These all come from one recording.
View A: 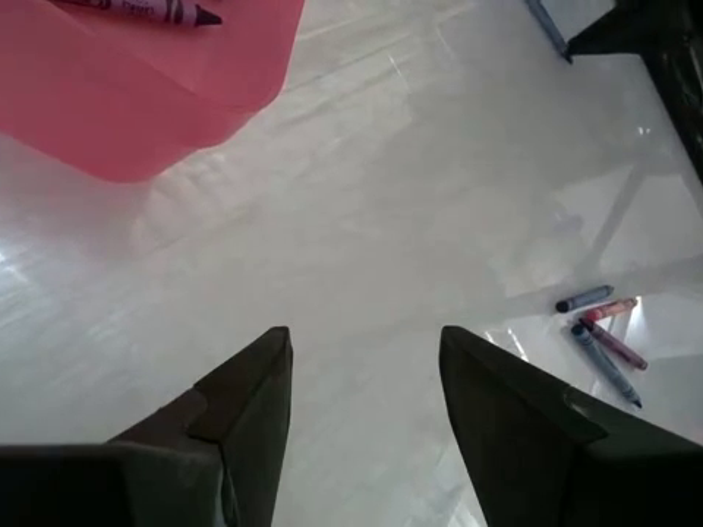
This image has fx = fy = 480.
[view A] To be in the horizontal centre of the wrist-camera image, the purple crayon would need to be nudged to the left.
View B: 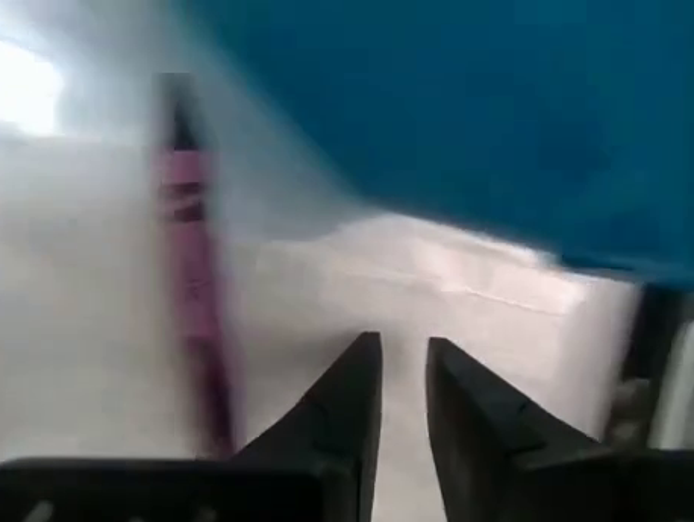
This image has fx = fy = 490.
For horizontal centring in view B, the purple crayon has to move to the right.
